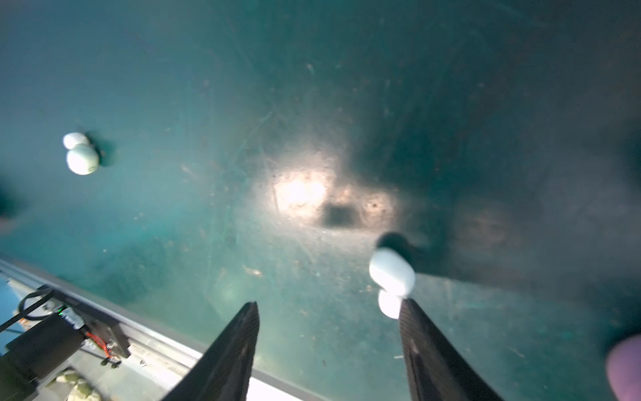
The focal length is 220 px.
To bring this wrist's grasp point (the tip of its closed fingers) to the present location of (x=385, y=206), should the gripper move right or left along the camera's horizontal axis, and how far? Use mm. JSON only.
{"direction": "right", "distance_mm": 24}

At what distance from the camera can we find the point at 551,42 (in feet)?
0.209

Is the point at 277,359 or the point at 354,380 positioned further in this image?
the point at 277,359

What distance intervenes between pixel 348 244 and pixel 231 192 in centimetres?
7.3

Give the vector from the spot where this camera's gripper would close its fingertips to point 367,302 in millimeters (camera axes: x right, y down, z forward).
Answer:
(21, 9, 31)

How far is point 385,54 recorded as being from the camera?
79 millimetres

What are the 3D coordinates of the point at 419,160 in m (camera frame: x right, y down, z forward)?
(0.039, -0.010, 0.088)

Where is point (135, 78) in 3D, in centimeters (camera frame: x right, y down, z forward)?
(-10.5, -5.7, 12.6)

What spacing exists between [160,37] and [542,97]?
0.159 m

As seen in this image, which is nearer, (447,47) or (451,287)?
(447,47)

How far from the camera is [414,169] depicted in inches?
3.55

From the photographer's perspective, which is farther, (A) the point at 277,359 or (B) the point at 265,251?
(A) the point at 277,359

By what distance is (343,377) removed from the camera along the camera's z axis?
0.162 m

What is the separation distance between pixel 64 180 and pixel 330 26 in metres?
0.272

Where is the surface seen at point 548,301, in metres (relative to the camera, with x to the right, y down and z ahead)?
(0.092, 0.043, 0.091)

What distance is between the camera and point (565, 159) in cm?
7.2

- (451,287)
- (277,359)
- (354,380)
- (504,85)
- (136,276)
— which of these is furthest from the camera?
(136,276)

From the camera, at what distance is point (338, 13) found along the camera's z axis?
0.080 m

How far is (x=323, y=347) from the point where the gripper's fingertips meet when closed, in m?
0.082

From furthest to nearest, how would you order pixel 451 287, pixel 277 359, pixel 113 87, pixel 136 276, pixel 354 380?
pixel 136 276
pixel 277 359
pixel 354 380
pixel 113 87
pixel 451 287

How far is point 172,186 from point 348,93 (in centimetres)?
13.1

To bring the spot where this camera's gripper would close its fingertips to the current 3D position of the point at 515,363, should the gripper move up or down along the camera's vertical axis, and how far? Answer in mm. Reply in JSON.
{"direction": "down", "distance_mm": 27}

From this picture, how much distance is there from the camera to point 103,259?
0.240m

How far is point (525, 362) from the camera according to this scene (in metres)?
0.104

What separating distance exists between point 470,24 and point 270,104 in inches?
3.05

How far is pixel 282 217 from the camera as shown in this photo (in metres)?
0.125

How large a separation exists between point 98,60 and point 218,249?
12.7 centimetres
